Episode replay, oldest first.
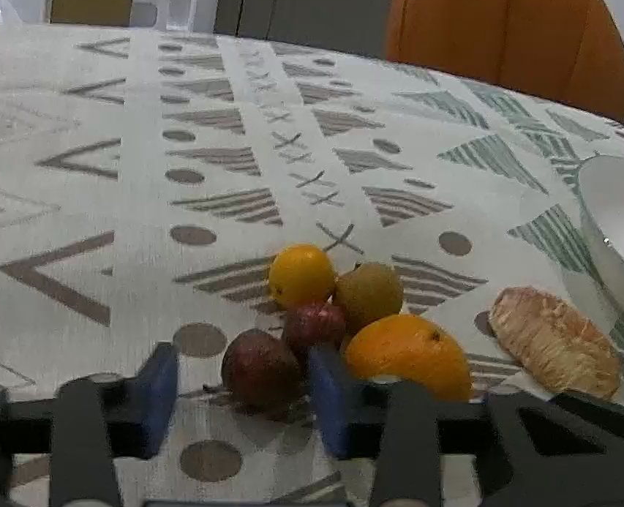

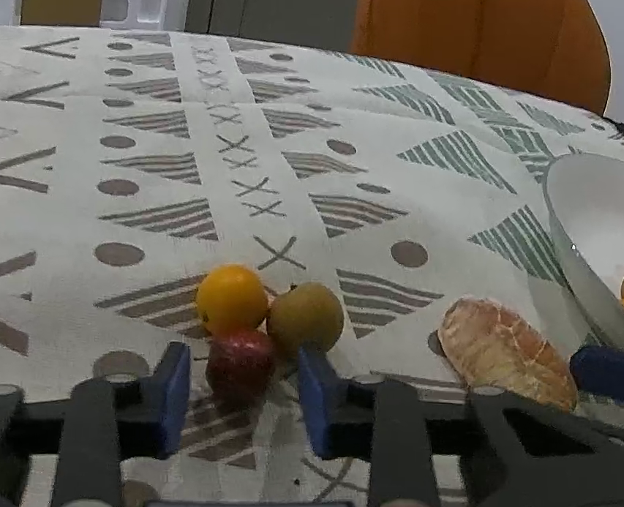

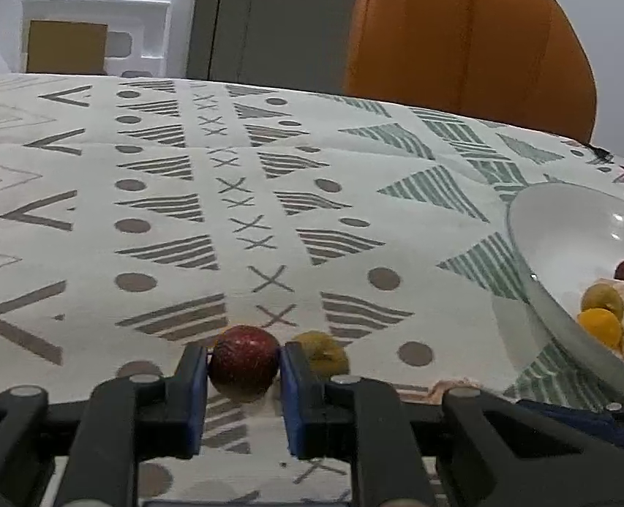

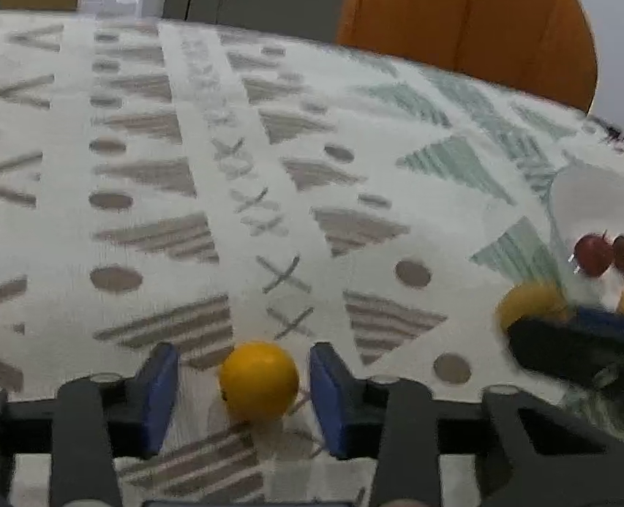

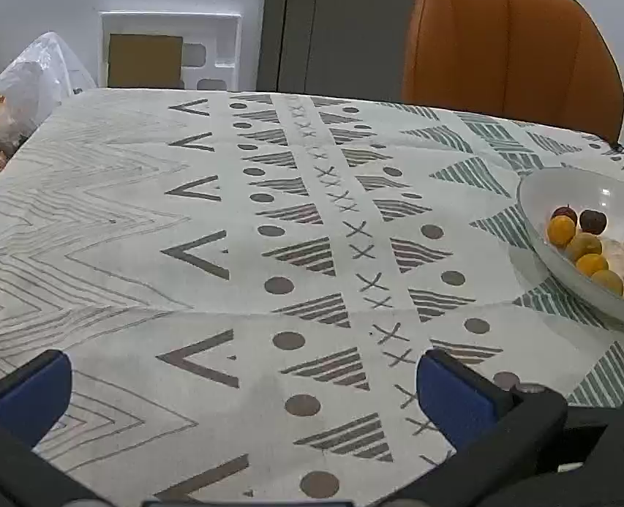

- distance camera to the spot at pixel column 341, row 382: 29 centimeters.
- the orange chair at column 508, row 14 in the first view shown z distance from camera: 73 centimeters.
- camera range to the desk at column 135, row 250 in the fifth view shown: 34 centimeters.
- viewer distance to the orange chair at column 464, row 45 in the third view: 77 centimeters.
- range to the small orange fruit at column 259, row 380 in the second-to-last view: 16 centimeters.
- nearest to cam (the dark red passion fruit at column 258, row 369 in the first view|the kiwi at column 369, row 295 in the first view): The dark red passion fruit.
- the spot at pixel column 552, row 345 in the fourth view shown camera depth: 15 centimeters.
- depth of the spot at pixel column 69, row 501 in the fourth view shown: 6 centimeters.
